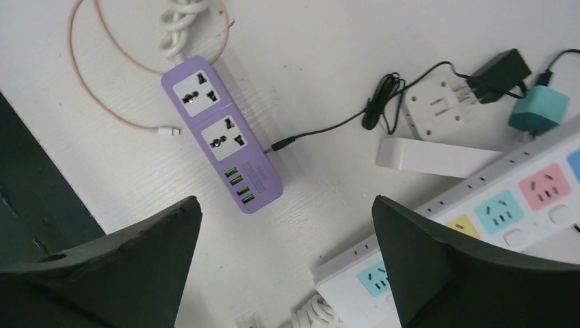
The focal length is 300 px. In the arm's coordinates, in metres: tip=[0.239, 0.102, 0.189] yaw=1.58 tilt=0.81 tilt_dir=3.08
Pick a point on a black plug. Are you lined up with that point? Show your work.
Black plug: at (502, 74)
Going straight down, the gripper lands at: (278, 171)
Gap right in the picture ≈ 0.232 m
Gap up in the picture ≈ 0.101 m
Picture right, in the arm's axes = (cos(yaw), sin(yaw)) = (cos(1.58), sin(1.58)) = (-0.009, 1.000)
Picture up, in the arm's axes = (-sin(yaw), cos(yaw)) = (-1.000, -0.009)
Move = gap right · picture right + gap up · picture up = 0.232 · (-0.009, 1.000) + 0.101 · (-1.000, -0.009) = (-0.103, 0.231) m
Goal = tip + move = (0.239, 0.102) + (-0.103, 0.231) = (0.136, 0.333) m
Distance to move = √((-0.103)² + 0.231²) = 0.253 m
Lined up (within 0.02 m)? 0.253 ≥ 0.02, so no
